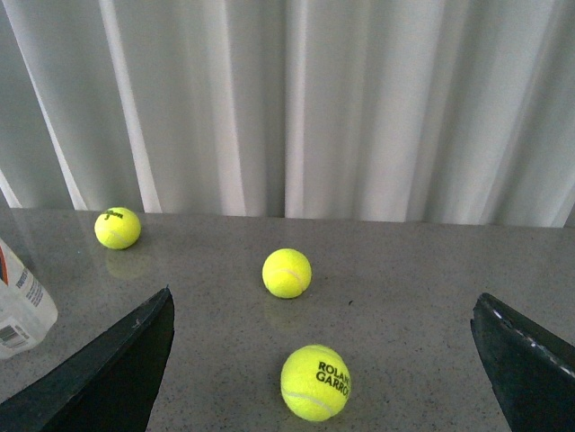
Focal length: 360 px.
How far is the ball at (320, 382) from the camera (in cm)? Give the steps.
Real span ≈ 6.5 cm
Edge pixels: (281, 382), (350, 382)
Span in pixels = 350 - 281 = 69 px
Depth = focal length × real span / span in pixels = 360 × 6.5 / 69 = 33.9 cm
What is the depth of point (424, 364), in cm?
41.1
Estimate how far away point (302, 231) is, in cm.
67.1
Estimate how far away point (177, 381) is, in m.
0.387
